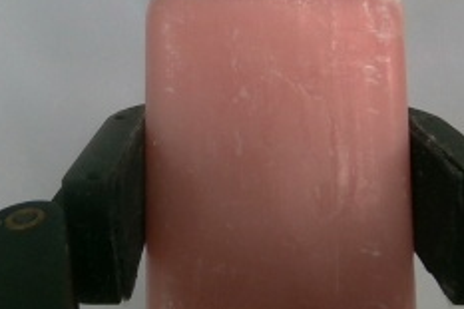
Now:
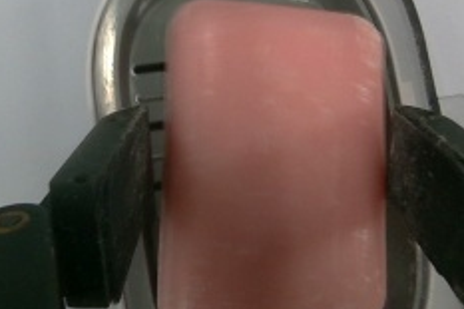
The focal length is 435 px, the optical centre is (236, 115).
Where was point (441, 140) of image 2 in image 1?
on the gripper
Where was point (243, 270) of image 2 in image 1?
moved
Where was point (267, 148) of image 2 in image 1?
moved
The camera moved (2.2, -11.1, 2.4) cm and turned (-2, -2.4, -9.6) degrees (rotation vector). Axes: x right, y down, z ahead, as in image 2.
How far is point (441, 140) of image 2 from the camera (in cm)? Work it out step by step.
In image 1: it moves with the camera, so can't triangulate
Estimated depth ≈ 7.8 cm
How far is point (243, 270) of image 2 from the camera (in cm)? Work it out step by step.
In image 1: it moved, so can't triangulate
Estimated depth ≈ 8.3 cm
